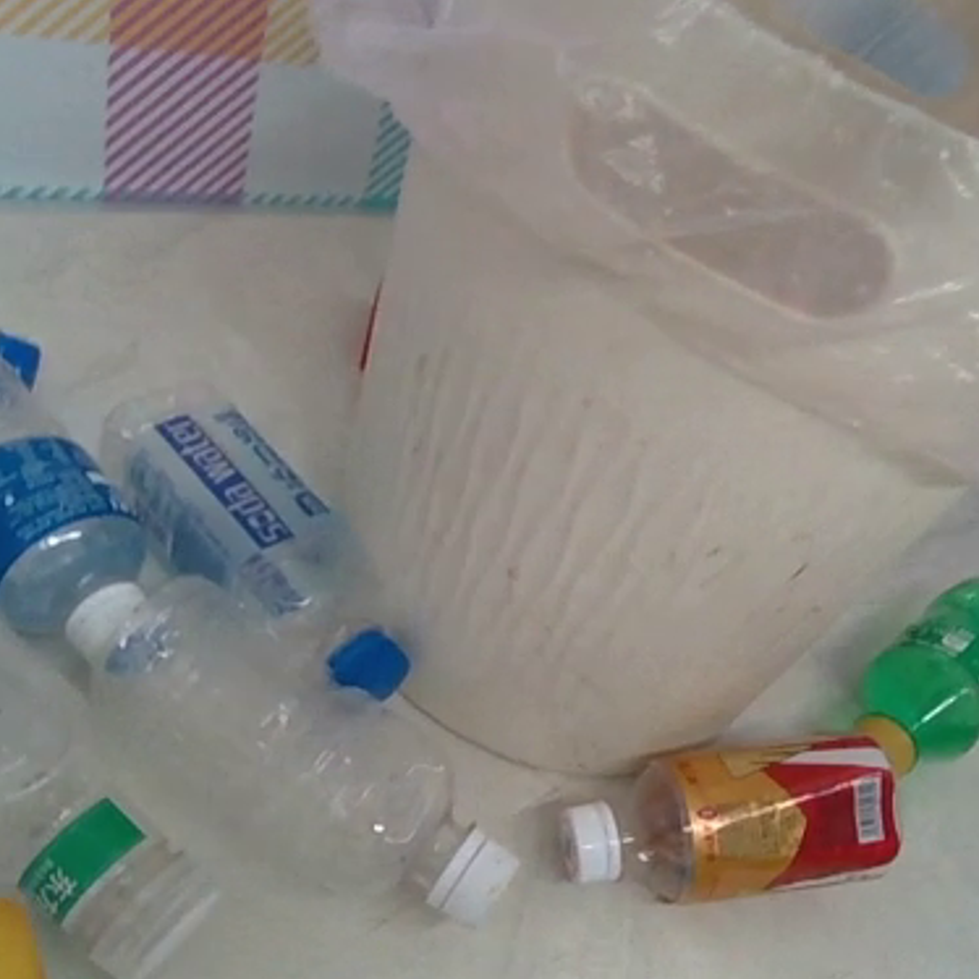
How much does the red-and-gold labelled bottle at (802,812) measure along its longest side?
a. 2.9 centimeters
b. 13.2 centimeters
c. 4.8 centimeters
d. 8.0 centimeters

b

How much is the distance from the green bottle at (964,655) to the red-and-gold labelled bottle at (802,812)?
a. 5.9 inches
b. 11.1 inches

a

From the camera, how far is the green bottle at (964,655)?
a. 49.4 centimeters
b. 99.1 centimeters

a

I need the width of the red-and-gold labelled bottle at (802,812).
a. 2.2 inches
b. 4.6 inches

a

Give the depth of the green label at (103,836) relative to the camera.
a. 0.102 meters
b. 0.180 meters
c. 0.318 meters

c

